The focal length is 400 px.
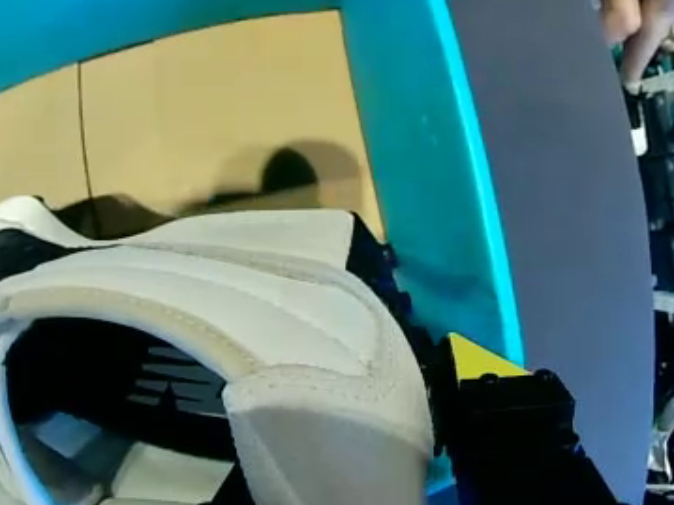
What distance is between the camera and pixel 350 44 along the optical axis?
260 mm

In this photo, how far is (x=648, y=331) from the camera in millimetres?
377

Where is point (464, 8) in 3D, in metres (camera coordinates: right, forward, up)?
(0.109, 0.294, 0.220)

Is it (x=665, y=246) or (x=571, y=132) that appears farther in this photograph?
(x=665, y=246)

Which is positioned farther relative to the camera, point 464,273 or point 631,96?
point 631,96

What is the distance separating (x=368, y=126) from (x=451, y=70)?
0.118m

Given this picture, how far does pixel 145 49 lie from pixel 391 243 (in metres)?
0.234

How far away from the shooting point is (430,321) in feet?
0.823

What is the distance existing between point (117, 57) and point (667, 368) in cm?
168.5

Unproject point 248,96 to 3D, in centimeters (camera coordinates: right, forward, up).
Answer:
(-6.6, 26.1, 10.7)

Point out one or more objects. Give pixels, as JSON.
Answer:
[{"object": "white shoe", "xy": [222, 314]}]

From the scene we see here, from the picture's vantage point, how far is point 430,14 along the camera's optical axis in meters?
0.147

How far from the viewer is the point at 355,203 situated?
28.4 centimetres

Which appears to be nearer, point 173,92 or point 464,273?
point 464,273

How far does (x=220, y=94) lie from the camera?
0.257 meters

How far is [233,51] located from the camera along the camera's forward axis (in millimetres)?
254

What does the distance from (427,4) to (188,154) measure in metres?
0.186

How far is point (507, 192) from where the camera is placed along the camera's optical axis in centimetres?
31.7
